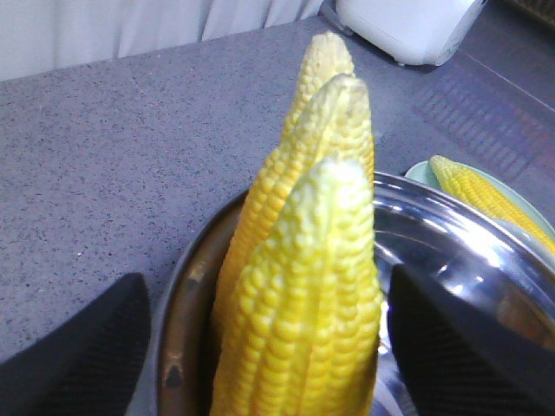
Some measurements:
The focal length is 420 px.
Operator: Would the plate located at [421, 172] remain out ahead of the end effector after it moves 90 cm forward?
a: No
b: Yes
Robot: a: No
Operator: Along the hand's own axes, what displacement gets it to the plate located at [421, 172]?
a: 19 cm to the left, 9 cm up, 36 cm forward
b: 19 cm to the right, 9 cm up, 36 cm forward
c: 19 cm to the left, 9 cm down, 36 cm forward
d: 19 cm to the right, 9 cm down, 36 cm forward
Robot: d: 19 cm to the right, 9 cm down, 36 cm forward
